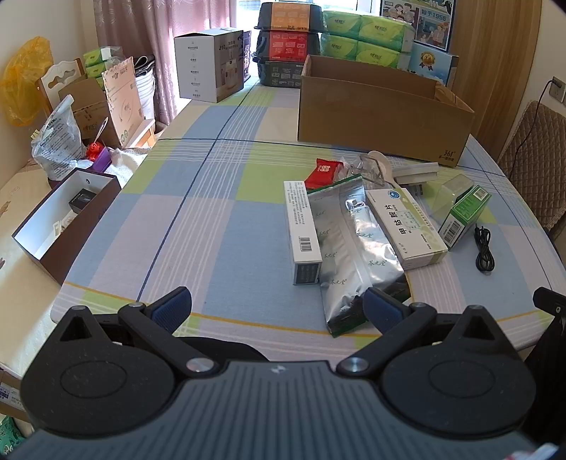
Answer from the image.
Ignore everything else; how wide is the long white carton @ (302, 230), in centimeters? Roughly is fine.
3 centimeters.
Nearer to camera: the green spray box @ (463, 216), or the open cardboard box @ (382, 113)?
The green spray box.
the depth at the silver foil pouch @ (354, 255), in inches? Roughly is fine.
9 inches.
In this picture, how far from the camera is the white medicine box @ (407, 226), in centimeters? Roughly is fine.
29 centimeters.
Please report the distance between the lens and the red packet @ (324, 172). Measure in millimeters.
373 millimeters.
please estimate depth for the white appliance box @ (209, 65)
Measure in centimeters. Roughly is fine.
53 centimeters.
